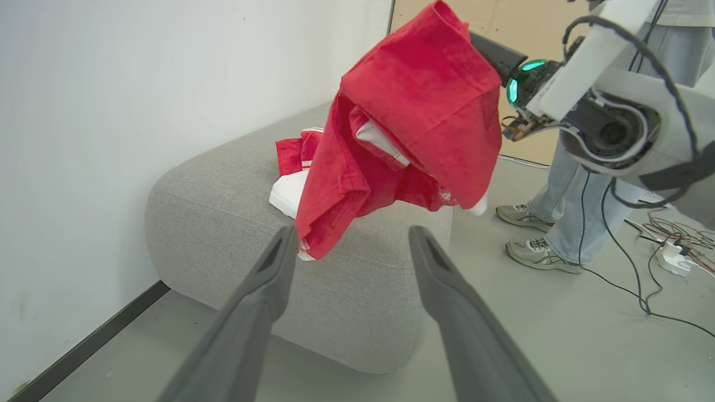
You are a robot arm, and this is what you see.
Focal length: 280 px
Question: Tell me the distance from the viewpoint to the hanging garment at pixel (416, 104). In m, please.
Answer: ~0.194 metres

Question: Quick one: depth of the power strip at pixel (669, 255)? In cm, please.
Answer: ~103.1 centimetres

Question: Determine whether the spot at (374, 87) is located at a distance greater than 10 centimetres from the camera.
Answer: yes

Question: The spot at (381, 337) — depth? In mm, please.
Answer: ~417 millimetres

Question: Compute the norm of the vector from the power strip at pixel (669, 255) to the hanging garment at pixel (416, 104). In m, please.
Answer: ~1.475 metres

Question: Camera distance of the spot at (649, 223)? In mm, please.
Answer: ~1296 millimetres

